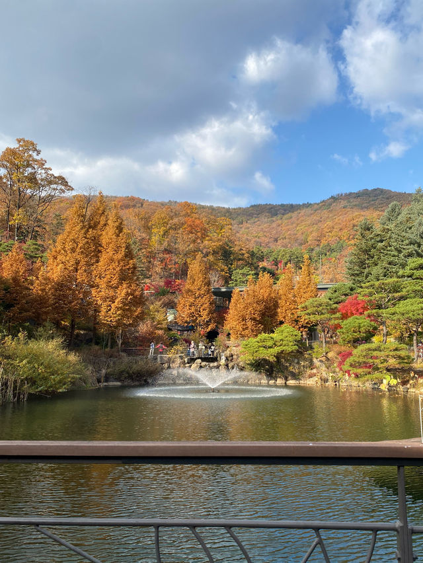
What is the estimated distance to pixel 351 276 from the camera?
3180 cm

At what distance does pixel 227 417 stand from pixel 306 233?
167 feet

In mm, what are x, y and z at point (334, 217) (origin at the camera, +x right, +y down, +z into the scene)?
(17372, -9131, 62469)

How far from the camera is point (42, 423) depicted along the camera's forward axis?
11633 mm

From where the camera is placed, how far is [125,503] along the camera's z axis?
6.21 m

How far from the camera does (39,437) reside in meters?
10.1

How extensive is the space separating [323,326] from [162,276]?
67.4 ft

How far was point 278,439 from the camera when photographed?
10.0 metres

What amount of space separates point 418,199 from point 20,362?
116ft

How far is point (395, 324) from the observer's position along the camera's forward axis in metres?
22.6

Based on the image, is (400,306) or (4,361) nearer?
(4,361)

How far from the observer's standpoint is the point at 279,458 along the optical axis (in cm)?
140

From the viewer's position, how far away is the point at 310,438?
10047 millimetres

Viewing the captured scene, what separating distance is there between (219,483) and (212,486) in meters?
0.20

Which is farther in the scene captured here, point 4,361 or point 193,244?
point 193,244

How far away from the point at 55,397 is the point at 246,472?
1137 cm

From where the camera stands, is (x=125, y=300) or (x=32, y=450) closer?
(x=32, y=450)

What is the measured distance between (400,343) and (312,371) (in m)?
5.52

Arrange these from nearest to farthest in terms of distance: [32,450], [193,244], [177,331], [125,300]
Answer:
[32,450] → [125,300] → [177,331] → [193,244]

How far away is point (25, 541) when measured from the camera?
5.14 meters

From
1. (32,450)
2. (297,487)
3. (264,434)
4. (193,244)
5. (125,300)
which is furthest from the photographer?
(193,244)

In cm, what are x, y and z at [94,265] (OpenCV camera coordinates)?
(-672, -89, 2539)

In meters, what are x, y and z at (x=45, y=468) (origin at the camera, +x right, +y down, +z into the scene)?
(-2.99, 3.37, 7.97)
